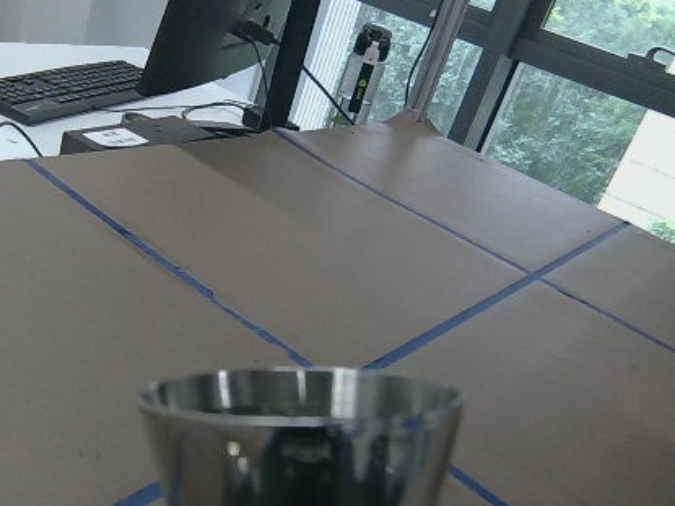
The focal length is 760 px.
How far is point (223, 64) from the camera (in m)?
1.106
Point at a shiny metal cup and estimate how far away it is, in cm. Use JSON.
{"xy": [301, 472], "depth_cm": 9.5}
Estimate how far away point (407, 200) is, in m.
0.956
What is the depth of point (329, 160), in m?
1.012
